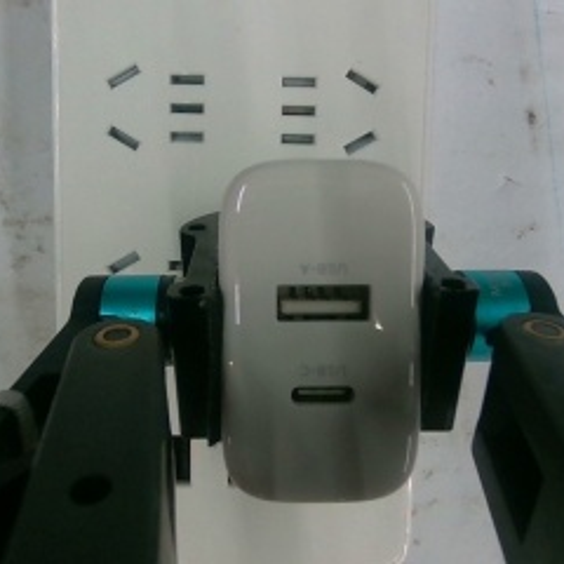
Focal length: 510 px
The white plug adapter length, in centimetres?
Probably 5.4 cm.
